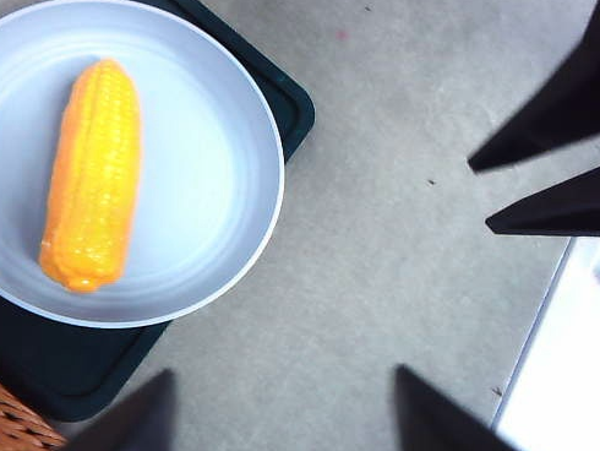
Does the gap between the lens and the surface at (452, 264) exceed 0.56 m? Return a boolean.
False
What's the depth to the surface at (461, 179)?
About 45 cm.
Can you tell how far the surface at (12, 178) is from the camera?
About 33 cm.
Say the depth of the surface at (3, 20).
About 33 cm.
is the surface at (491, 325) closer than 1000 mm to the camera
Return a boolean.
True
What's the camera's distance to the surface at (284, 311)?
About 37 cm.
